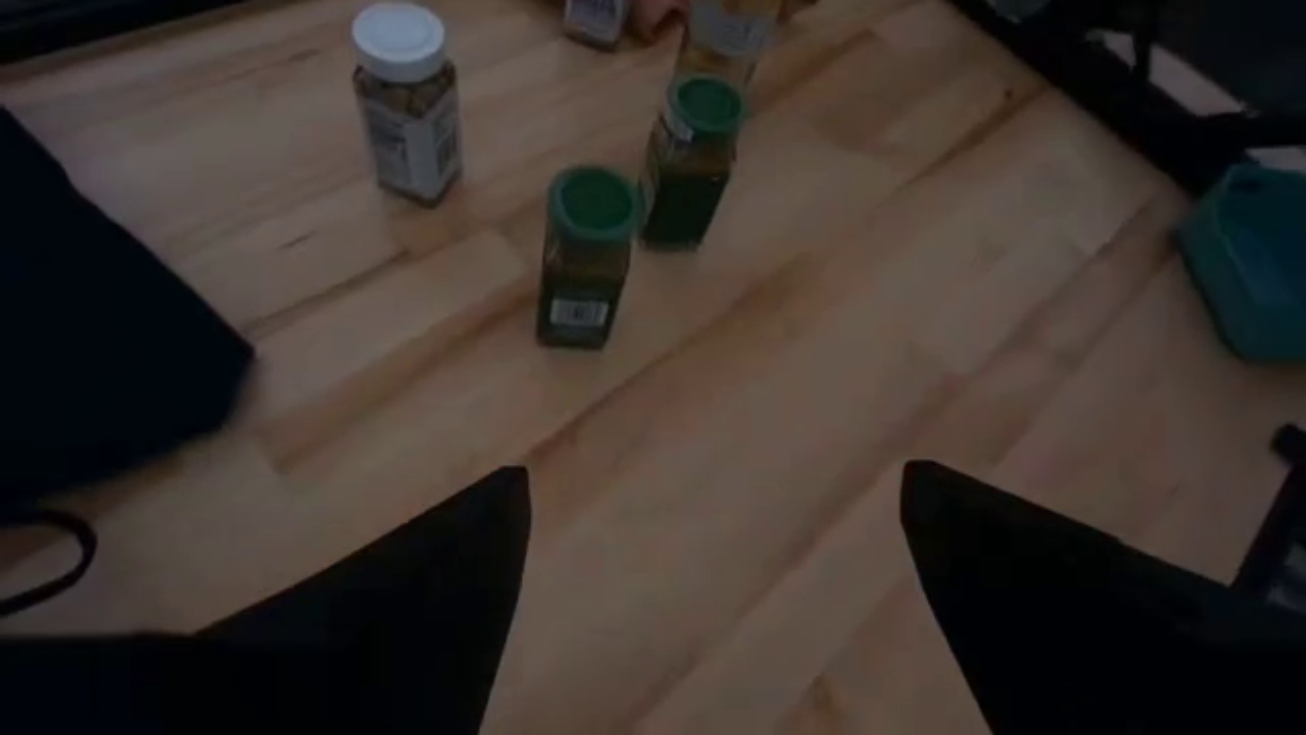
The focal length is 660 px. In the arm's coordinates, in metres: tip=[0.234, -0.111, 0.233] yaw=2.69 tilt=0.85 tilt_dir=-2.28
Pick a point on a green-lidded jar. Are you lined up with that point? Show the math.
Green-lidded jar: pixel (592, 194)
Where the gripper would land if it went straight down: (542, 631)
Offset right in the picture ≈ -0.003 m
Offset up in the picture ≈ 0.183 m
Picture right, in the arm's axes = (cos(yaw), sin(yaw)) = (cos(2.69), sin(2.69)) = (-0.900, 0.436)
Picture up, in the arm's axes = (-sin(yaw), cos(yaw)) = (-0.436, -0.900)
Move = offset right × picture right + offset up × picture up = -0.003 × (-0.900, 0.436) + 0.183 × (-0.436, -0.900) = (-0.077, -0.166) m
Goal = tip + move = (0.234, -0.111) + (-0.077, -0.166) = (0.157, -0.277) m
Length of the move = √((-0.077)² + (-0.166)²) = 0.183 m
Lined up (within 0.02 m)? 0.183 ≥ 0.02, so no
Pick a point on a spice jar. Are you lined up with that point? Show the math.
Spice jar: pixel (405, 74)
Where the gripper would land if it went straight down: (542, 631)
Offset right in the picture ≈ -0.100 m
Offset up in the picture ≈ 0.252 m
Picture right, in the arm's axes = (cos(yaw), sin(yaw)) = (cos(2.69), sin(2.69)) = (-0.900, 0.436)
Picture up, in the arm's axes = (-sin(yaw), cos(yaw)) = (-0.436, -0.900)
Move = offset right × picture right + offset up × picture up = -0.100 × (-0.900, 0.436) + 0.252 × (-0.436, -0.900) = (-0.020, -0.270) m
Goal = tip + move = (0.234, -0.111) + (-0.020, -0.270) = (0.214, -0.381) m
Length of the move = √((-0.020)² + (-0.270)²) = 0.271 m
Lined up (within 0.02 m)? 0.271 ≥ 0.02, so no
